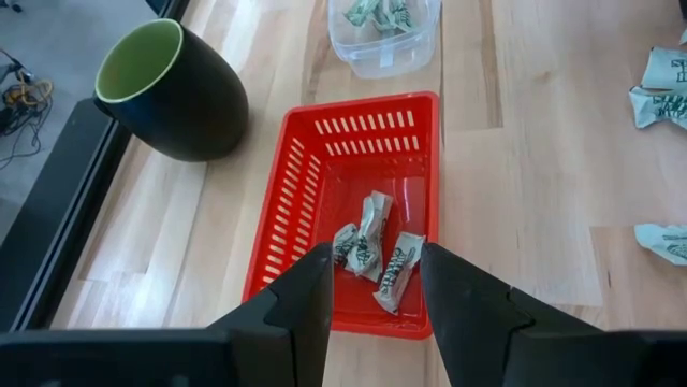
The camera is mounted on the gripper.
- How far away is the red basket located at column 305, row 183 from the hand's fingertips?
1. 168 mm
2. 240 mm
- 1. 168 mm
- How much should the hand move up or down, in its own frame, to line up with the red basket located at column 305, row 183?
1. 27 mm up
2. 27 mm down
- 2. 27 mm down
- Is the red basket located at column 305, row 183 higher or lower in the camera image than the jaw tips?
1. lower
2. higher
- 2. higher
